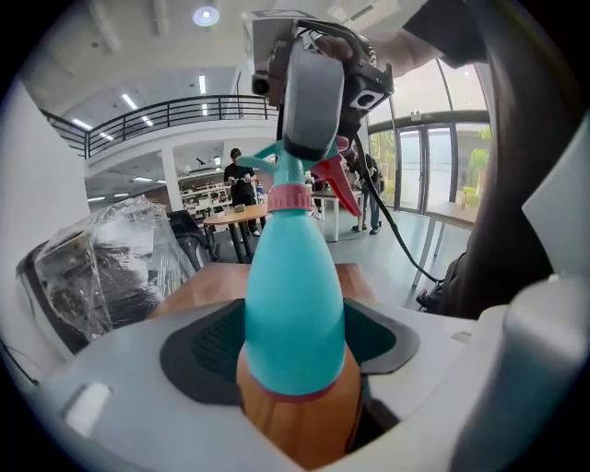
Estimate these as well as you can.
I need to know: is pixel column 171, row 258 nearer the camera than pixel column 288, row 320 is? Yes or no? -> no
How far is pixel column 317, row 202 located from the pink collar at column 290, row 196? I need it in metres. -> 3.37
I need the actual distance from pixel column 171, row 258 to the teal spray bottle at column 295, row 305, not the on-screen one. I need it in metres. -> 0.77
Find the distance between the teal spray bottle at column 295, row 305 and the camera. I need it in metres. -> 0.06
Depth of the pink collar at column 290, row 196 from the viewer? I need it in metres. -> 0.08
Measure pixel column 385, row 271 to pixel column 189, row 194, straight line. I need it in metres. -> 4.10
